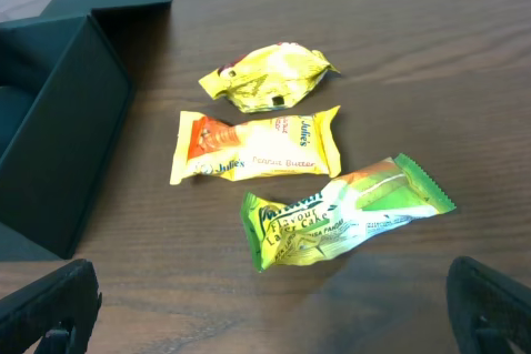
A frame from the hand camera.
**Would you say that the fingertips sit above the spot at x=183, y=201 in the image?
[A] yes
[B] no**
B

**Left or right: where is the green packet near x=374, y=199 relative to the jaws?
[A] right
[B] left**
A

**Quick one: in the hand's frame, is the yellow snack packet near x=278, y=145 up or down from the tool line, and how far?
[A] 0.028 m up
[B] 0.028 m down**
B

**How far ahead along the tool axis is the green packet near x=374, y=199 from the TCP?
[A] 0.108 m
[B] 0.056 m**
A

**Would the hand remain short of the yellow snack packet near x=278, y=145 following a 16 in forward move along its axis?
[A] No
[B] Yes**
A

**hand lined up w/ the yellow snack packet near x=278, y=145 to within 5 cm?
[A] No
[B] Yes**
B

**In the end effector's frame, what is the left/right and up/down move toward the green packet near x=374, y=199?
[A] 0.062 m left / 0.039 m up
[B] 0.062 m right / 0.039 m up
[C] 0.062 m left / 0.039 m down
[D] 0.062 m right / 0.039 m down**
D

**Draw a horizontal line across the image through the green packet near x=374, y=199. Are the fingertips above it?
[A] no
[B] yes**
A

